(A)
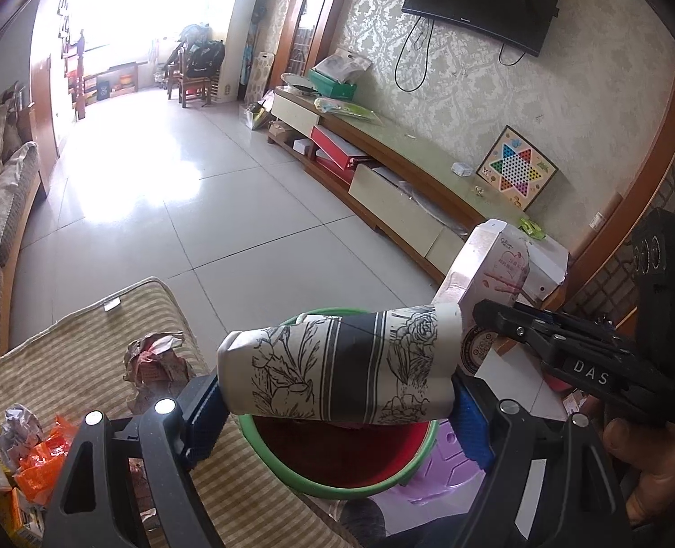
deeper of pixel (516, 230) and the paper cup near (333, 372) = Pixel (516, 230).
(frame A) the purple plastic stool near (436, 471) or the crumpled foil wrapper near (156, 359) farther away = The purple plastic stool.
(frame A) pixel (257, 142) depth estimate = 167.6 centimetres.
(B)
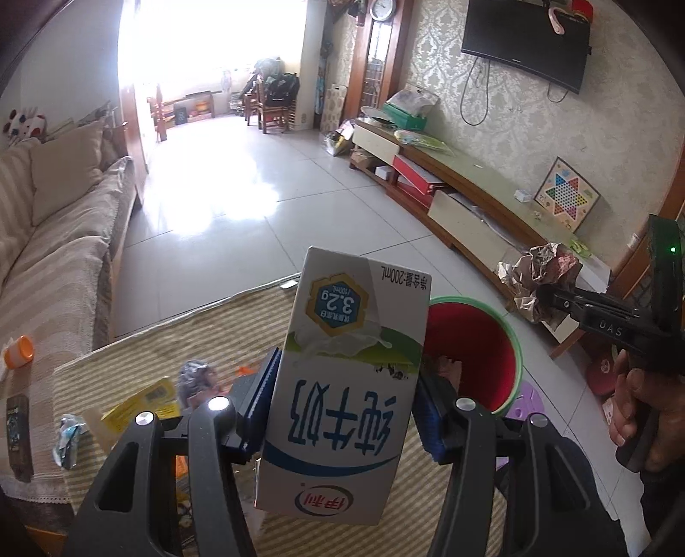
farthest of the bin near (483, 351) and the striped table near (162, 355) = The bin.
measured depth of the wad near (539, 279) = 19.8 centimetres.
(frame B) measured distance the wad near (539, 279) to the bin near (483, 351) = 33.1 centimetres.
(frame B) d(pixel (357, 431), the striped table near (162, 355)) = 34.1 centimetres.
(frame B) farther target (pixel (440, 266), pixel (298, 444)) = Pixel (440, 266).
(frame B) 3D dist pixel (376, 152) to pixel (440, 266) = 86.6 centimetres.
